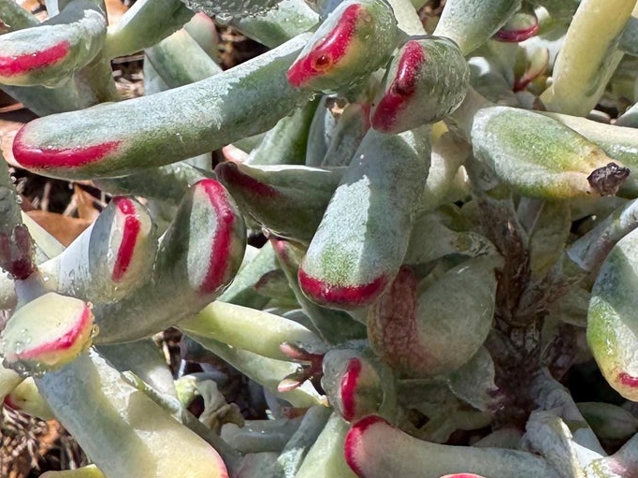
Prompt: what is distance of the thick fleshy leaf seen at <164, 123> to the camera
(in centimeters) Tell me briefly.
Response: The thick fleshy leaf seen at <164, 123> lies at roughly 34.9 centimeters from the camera.

